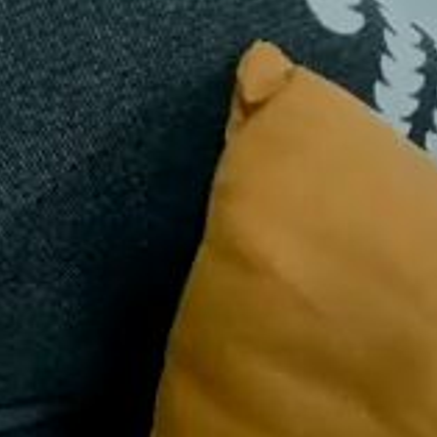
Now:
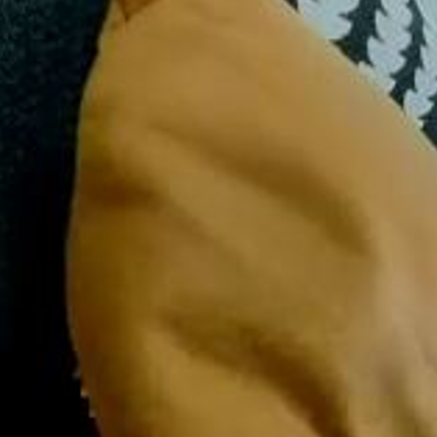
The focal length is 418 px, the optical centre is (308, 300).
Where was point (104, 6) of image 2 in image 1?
[228, 108]
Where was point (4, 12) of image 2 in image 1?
[154, 116]
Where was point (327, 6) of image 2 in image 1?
[397, 89]
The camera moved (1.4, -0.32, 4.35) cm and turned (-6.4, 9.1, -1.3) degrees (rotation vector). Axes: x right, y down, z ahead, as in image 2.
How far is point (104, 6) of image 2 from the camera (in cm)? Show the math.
Match in image 1: (228, 108)
Lens distortion: too large to triangulate
Depth ≈ 14.2 cm
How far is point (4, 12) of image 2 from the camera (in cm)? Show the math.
Match in image 1: (154, 116)
Lens distortion: too large to triangulate
Depth ≈ 11.7 cm
